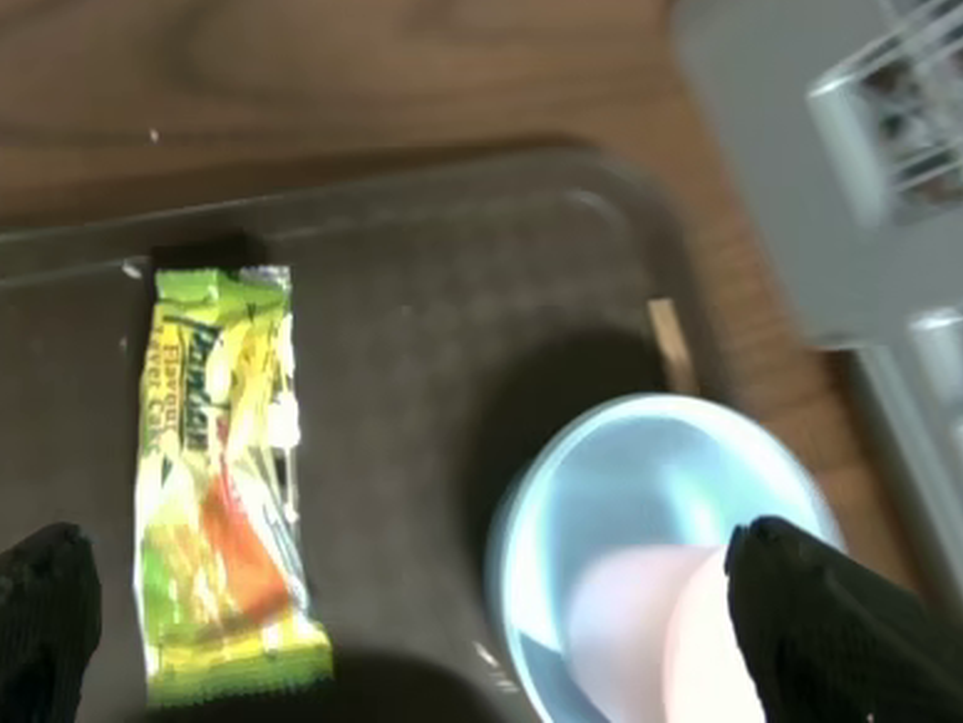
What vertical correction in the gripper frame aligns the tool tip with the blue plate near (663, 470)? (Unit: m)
0.120 m down
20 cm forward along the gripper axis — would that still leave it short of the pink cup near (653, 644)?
no
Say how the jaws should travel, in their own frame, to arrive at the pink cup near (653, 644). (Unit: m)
0.065 m to the right, 0.106 m down, 0.076 m forward
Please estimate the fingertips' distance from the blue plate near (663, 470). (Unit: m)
roughly 0.223 m
